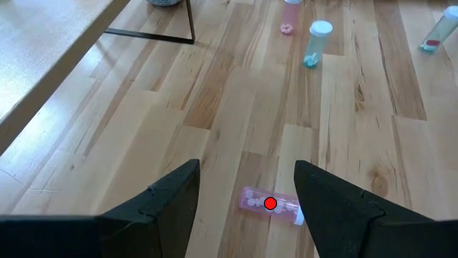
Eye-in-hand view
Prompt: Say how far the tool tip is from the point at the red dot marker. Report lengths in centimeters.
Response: approximately 14.4 cm

